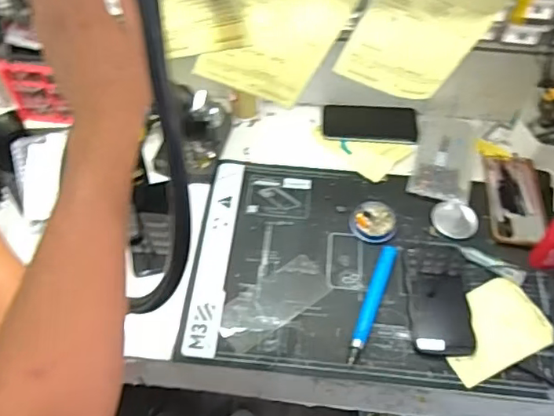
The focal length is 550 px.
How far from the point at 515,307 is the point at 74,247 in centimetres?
58.6

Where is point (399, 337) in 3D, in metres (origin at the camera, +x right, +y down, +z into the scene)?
(0.161, 0.170, 0.722)

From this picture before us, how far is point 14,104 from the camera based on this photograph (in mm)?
941

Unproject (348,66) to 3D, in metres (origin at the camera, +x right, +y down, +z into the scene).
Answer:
(0.065, -0.130, 0.505)

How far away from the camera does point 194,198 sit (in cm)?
84.7

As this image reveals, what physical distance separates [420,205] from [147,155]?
0.44 metres

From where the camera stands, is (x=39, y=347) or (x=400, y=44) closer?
(x=39, y=347)

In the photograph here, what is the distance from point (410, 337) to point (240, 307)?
0.750ft

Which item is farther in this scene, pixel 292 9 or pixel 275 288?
pixel 275 288

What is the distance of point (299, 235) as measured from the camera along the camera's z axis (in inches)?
31.93

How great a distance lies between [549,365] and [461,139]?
0.37 m

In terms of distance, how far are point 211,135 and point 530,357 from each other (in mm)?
544

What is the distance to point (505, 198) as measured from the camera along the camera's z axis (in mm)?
831

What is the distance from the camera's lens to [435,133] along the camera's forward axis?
2.955 ft

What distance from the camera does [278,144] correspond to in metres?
0.92

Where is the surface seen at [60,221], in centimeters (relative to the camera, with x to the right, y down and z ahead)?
(-15.6, 1.0, 39.8)

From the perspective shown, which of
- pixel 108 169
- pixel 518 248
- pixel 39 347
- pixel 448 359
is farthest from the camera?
pixel 518 248

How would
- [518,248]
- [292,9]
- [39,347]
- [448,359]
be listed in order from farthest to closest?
[518,248], [448,359], [292,9], [39,347]

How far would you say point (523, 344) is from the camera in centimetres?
70.5

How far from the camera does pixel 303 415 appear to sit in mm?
1387

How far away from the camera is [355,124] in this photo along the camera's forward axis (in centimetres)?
93.8

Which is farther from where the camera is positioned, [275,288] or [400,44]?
[275,288]

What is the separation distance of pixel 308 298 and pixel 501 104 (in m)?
0.47
